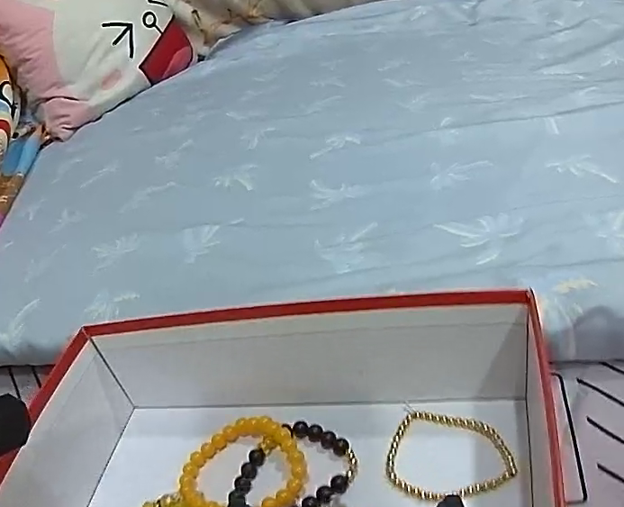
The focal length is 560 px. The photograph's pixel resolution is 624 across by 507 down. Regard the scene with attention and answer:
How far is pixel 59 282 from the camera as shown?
0.40 metres

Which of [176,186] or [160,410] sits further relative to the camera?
[176,186]

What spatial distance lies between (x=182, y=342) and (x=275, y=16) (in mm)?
883

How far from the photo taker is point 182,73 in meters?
0.91

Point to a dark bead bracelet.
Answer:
(331, 444)

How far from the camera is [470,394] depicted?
25.4 centimetres

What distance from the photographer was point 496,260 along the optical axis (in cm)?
28.8

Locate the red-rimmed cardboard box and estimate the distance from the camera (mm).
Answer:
(304,313), 251 mm

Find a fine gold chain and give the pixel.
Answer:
(453, 453)

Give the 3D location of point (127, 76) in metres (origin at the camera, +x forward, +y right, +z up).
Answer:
(0.853, -0.298, 0.300)

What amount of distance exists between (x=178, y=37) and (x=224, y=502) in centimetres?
91.8

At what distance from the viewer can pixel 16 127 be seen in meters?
0.73

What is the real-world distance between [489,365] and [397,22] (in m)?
0.74

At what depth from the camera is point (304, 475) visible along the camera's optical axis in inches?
9.27

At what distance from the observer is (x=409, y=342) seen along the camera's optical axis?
246mm

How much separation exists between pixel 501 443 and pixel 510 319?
0.06 metres

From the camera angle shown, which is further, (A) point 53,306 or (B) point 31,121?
(B) point 31,121

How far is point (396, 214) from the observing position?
0.35 meters

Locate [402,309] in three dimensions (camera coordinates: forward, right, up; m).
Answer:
(0.238, 0.039, -0.024)

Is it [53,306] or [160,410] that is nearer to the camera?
[160,410]
